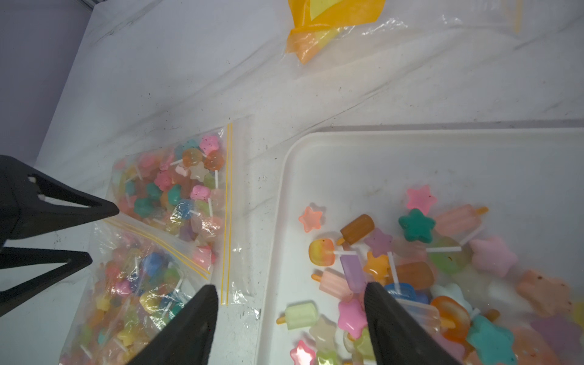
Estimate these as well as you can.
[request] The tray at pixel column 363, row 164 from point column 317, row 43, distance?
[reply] 12.1 centimeters
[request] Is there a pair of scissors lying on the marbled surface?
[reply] No, there is not.
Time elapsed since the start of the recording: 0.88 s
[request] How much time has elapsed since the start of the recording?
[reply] The elapsed time since the start of the recording is 0.88 s.
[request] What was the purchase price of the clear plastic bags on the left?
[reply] The price of the bags cannot be determined from the photo.
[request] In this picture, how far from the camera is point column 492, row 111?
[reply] 16.3 centimeters
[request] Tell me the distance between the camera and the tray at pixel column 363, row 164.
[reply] 18.7 centimeters
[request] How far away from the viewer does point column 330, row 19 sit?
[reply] 18.1 centimeters
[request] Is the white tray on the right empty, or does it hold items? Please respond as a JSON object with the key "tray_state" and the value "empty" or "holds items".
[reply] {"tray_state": "holds items"}
